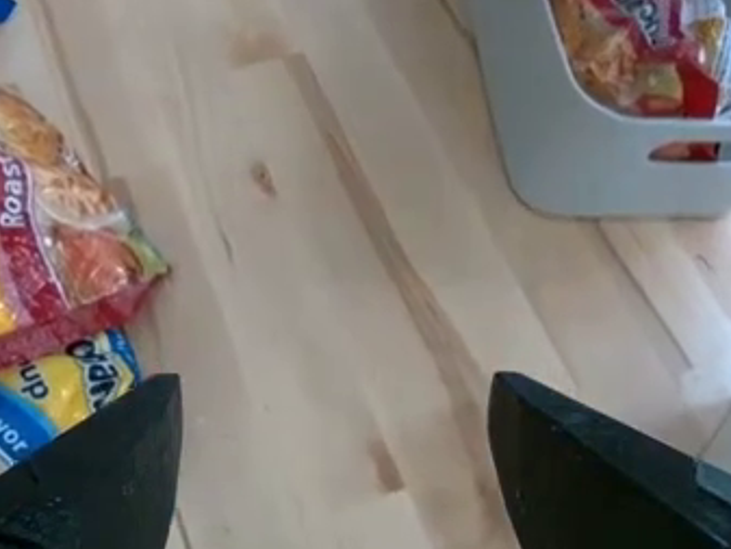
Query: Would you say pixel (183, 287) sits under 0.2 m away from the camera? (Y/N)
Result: N
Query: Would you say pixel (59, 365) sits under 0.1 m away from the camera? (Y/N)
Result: N
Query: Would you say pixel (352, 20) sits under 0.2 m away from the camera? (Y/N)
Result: N
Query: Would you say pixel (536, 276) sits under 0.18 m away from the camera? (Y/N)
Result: N
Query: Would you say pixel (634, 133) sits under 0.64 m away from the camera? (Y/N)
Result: Y
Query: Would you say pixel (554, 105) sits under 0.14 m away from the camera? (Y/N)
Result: N
